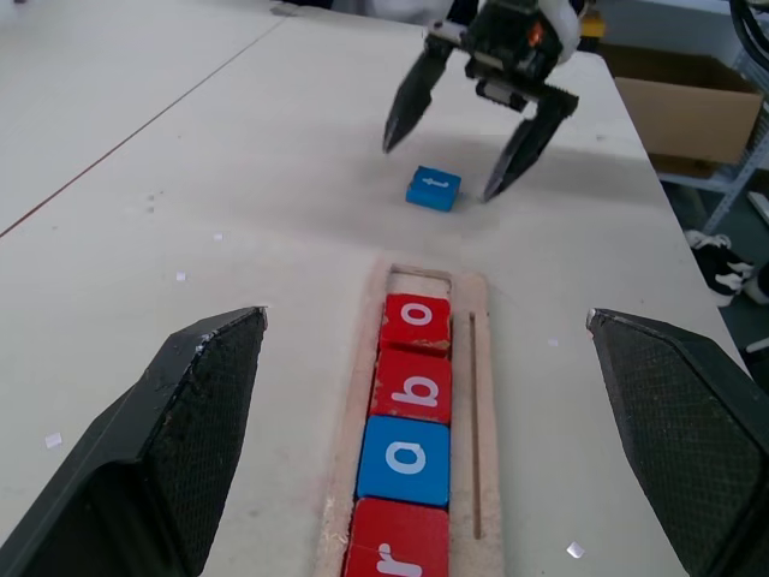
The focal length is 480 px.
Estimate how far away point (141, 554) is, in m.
0.06
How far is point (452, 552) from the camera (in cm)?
15.1
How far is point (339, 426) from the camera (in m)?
0.18
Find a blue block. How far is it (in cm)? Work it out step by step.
Position in the image: (404, 459)
Endpoints: (361, 455), (449, 465)
Size in pixels = sqrt((449 - 361)**2 + (465 - 455)**2) = 89 px
Physical size ~ 3.1 cm
Depth = focal length * physical size / size in pixels = 480 * 3.1 / 89 = 16.7 cm
